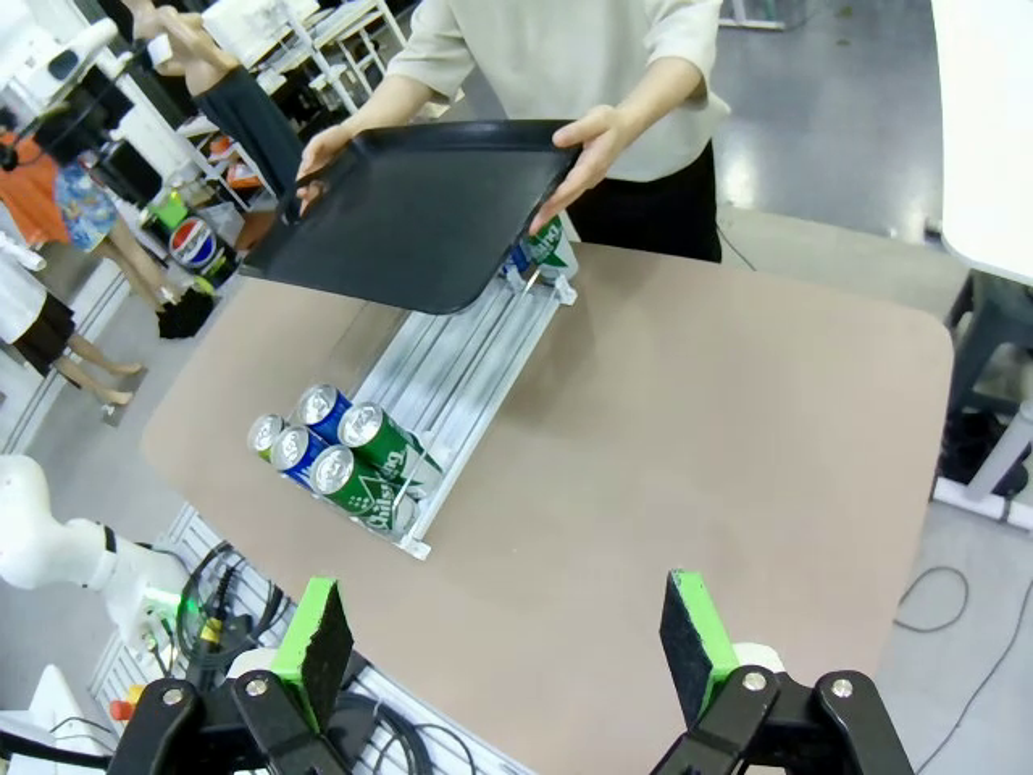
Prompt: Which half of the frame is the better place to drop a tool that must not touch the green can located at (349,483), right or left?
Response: right

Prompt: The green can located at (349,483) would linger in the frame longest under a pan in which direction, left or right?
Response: left

